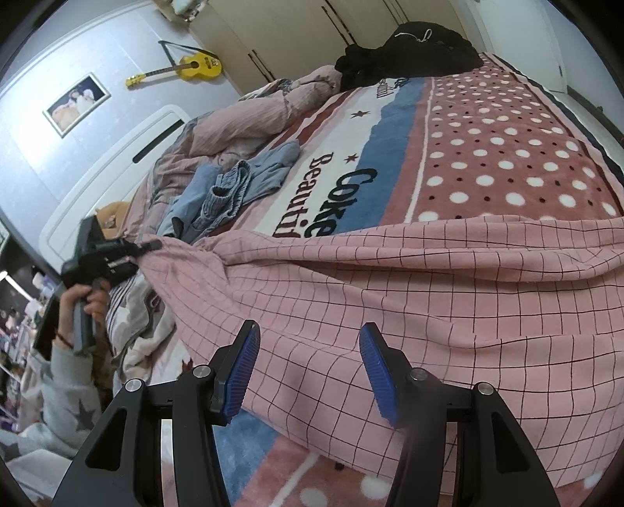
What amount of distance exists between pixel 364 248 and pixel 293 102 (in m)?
0.860

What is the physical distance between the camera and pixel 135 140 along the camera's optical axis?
120.6 centimetres

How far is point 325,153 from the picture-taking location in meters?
0.429

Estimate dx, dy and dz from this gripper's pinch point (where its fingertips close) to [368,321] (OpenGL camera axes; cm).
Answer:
(4.2, -0.2, -3.3)

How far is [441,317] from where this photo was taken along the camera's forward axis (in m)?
0.134

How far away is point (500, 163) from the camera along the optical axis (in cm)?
18.3

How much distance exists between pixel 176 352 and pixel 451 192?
1.252 feet

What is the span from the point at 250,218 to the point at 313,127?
385 millimetres

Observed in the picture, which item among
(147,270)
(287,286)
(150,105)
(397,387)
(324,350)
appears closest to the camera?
(397,387)

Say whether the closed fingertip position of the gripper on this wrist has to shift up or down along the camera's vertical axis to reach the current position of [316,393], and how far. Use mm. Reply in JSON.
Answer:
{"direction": "down", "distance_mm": 42}

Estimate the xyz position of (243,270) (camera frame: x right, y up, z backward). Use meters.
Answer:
(-0.077, -0.005, -0.280)

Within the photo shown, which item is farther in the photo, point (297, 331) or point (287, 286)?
point (287, 286)

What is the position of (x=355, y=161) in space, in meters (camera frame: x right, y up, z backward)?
(0.076, 0.164, -0.349)

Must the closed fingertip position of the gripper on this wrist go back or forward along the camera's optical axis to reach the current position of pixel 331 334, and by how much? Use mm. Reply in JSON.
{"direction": "forward", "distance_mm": 43}

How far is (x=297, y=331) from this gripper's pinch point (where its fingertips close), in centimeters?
6.4

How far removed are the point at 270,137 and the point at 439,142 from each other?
736 millimetres

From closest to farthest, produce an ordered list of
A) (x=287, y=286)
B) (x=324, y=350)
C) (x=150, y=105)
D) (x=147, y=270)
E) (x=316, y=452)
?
(x=316, y=452)
(x=324, y=350)
(x=287, y=286)
(x=147, y=270)
(x=150, y=105)

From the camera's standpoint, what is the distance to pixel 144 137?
1257 mm

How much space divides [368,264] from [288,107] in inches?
33.31

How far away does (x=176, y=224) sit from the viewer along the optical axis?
0.459 m

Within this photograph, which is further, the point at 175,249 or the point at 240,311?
the point at 175,249

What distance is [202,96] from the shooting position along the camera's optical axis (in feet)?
5.445

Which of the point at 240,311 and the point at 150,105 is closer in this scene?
the point at 240,311

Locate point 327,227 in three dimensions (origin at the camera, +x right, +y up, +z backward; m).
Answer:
(0.023, 0.044, -0.275)

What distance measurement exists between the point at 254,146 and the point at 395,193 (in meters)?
0.751

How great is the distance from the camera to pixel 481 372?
95 mm

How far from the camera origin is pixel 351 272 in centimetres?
19.7
